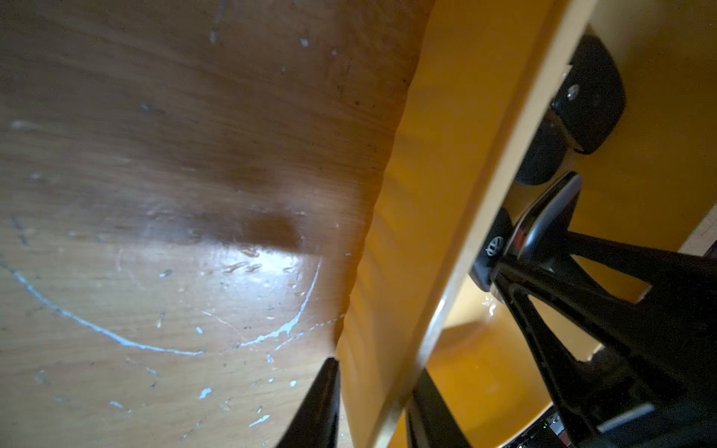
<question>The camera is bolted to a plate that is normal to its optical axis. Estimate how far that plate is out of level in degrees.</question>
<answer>37 deg.</answer>
